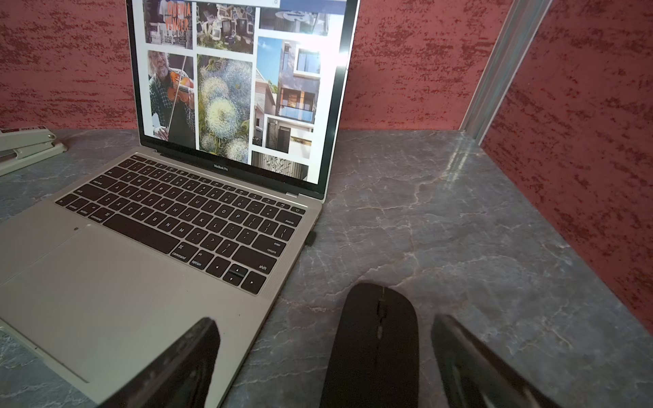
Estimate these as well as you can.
Does the laptop at pixel <168, 241> lie left or right of the jaws? Answer: Left for the laptop at pixel <168, 241>.
Does the mouse at pixel <372, 370> lie left or right of the jaws? Answer: Right for the mouse at pixel <372, 370>.
how much further forward from the jaw tips to the laptop at pixel <168, 241> Answer: Looks like 4.9 inches.
if the hand moves 1.6 inches straight ahead, does it still fall short of the mouse at pixel <372, 370>
Answer yes or no. Answer: No
